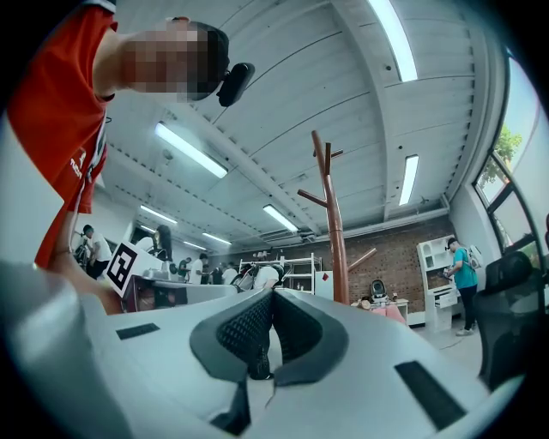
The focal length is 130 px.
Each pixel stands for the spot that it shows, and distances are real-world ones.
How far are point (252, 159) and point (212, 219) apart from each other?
2609 millimetres

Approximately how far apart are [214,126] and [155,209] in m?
3.987

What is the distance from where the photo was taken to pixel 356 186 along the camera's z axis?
7.186 ft

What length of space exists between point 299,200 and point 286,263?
80.57 inches

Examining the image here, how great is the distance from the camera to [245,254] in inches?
189.72

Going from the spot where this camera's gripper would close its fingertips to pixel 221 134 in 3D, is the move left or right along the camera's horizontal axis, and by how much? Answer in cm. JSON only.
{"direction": "left", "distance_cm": 73.0}

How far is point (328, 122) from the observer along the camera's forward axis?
132.3cm

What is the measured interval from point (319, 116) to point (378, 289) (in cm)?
355.4

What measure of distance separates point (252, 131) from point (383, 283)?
3.911 meters

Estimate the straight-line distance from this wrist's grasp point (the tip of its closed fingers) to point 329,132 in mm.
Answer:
1926

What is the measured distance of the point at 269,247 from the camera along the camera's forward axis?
15.315ft

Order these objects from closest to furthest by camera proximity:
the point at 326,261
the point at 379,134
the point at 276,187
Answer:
the point at 379,134
the point at 276,187
the point at 326,261

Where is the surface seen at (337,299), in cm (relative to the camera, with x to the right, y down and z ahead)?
(11.8, 15.3, 20.9)

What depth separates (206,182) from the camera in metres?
2.434

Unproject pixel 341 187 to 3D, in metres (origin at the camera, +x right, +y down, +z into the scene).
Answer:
(1.267, -0.606, 2.267)

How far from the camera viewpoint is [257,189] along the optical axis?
8.389ft

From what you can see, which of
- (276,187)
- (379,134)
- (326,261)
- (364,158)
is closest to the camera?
(379,134)

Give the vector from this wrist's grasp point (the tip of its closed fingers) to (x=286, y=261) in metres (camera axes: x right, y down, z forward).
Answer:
(0.344, 1.141, 3.473)

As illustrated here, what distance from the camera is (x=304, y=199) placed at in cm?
269.9

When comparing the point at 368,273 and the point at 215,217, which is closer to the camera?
the point at 368,273

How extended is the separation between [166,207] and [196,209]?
1134 millimetres

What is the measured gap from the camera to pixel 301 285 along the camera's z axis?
11.168 feet

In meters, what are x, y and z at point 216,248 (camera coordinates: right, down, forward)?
(-2.510, 1.249, 5.225)

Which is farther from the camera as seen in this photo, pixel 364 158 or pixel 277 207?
pixel 277 207

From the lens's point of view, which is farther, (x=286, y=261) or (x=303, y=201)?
(x=286, y=261)

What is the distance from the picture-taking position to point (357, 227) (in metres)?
3.435

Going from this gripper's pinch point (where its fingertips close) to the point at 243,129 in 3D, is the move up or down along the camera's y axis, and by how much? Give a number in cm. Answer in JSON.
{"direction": "up", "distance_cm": 126.0}
